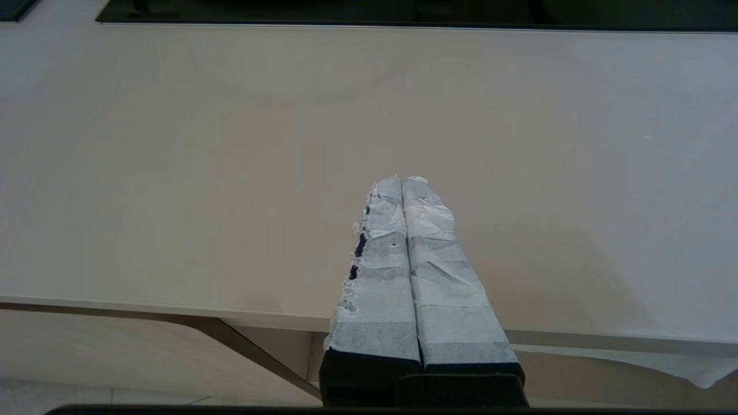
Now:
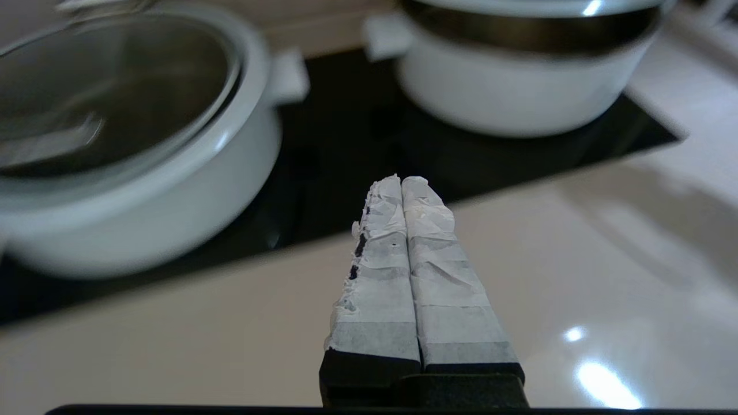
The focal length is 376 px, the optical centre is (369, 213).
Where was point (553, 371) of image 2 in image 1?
[682, 212]
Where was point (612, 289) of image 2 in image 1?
out of view
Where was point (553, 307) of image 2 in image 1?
[705, 157]
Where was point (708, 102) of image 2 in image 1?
out of view
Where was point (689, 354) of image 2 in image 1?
out of view
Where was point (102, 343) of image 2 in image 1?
[203, 55]
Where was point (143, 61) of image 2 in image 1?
out of view
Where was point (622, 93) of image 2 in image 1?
out of view
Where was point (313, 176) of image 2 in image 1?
out of view
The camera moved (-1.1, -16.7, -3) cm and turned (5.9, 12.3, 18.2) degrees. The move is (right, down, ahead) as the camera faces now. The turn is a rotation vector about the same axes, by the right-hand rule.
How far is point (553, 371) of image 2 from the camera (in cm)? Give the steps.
In image 1: (682, 212)
Lens distortion: small
Corrected for the turn = (682, 212) rotated by (-5.9, -12.3, -18.2) degrees = (556, 175)
Shift in y = 175 − 371 = -196 px
Pixels from centre = 175 − 213 = -38 px
Depth = (focal length × move down − pixels from centre × move ahead) ÷ shift = (376 × (-16.7) − (-38) × (-3)) ÷ (-196) = (-6279.2 − 114) ÷ (-196) = -6393.2 ÷ (-196) = 32.6 cm
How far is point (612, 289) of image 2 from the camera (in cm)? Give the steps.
In image 1: out of view, so can't triangulate
Depth by eye ≈ 36.4 cm
